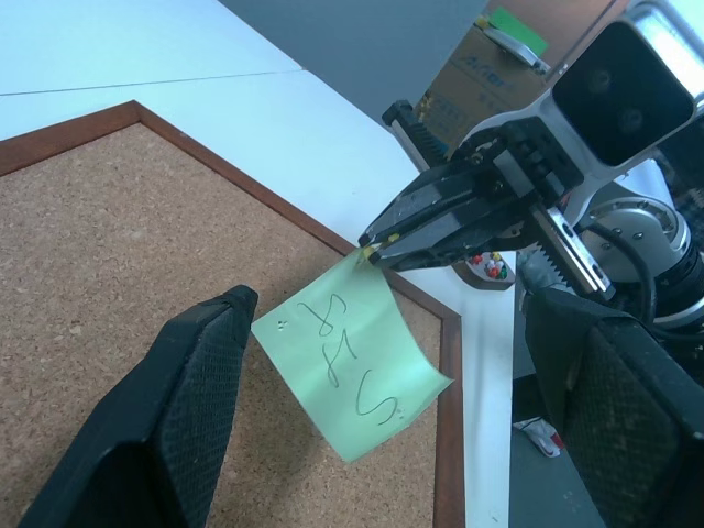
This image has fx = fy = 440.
The z-distance from the camera to the surface at (591, 405) is 7.4cm.
Compared with the surface at (72, 372), the surface at (33, 107) is farther from the lens by 11.0cm.
The surface at (323, 365) appears at a camera distance of 14.5cm.
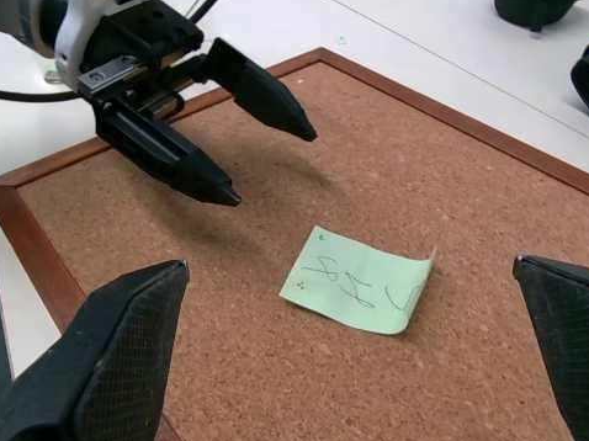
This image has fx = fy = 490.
The z-distance from the camera to the surface at (438, 432) is 18.6cm.
Compared with the surface at (535, 304), the surface at (316, 200) is farther from the lens by 19.3cm.
The surface at (377, 319) appears at a camera distance of 22.6cm.
